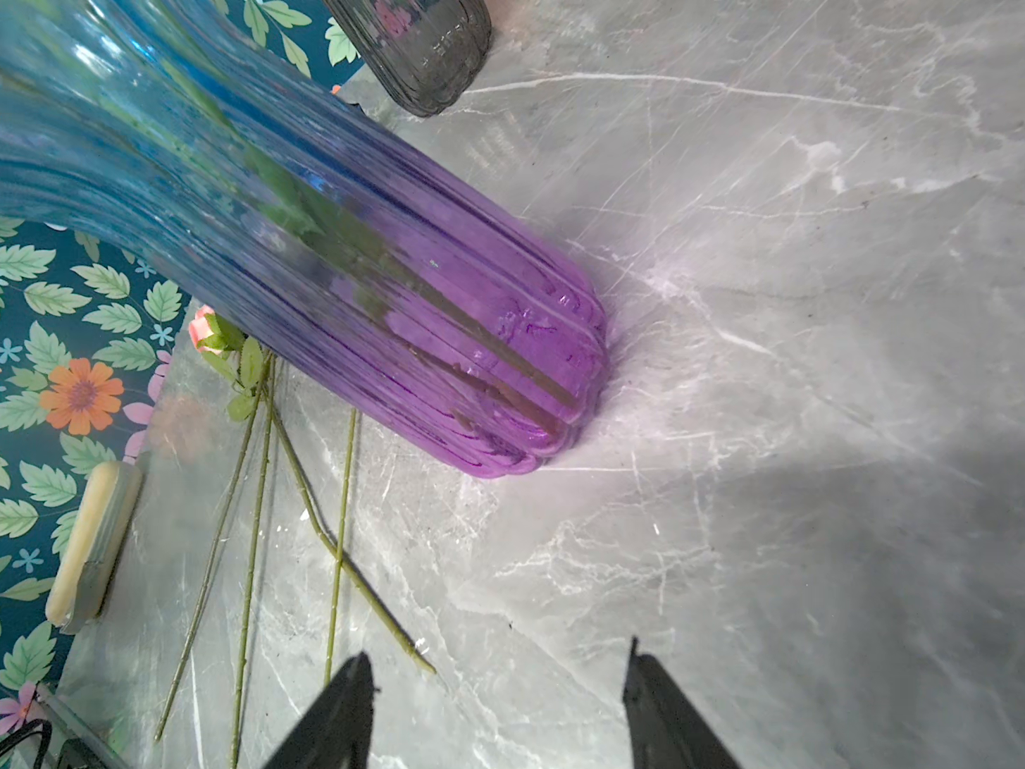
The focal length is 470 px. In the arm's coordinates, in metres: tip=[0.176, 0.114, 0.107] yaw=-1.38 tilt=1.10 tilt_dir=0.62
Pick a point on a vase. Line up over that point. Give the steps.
Vase: at (109, 118)
Spot straight below the gripper: (679, 674)
Gap right in the image ≈ -0.063 m
Gap up in the image ≈ 0.127 m
Image right, in the arm's axes = (cos(yaw), sin(yaw)) = (cos(-1.38), sin(-1.38)) = (0.190, -0.982)
Image up, in the arm's axes = (-sin(yaw), cos(yaw)) = (0.982, 0.190)
Move = gap right * image right + gap up * image up = -0.063 * (0.190, -0.982) + 0.127 * (0.982, 0.190) = (0.113, 0.086) m
Target = tip + move = (0.176, 0.114) + (0.113, 0.086) = (0.289, 0.200) m
Length of the move = sqrt(0.113^2 + 0.086^2) = 0.142 m
Already lined up (within 0.02 m)? 0.142 >= 0.02, so no
